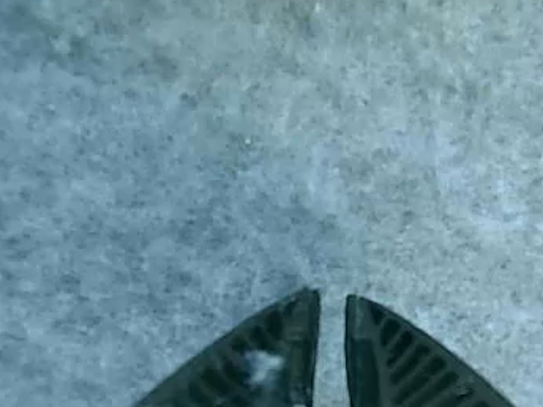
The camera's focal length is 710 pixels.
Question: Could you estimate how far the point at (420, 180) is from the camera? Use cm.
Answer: 13.4 cm

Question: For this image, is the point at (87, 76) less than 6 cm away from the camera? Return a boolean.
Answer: false

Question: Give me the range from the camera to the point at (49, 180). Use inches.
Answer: 5.4 in

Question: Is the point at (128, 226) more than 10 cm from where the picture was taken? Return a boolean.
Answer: true

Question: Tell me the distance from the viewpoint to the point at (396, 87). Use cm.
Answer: 13.5 cm

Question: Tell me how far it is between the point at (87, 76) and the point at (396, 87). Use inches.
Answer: 2.3 in

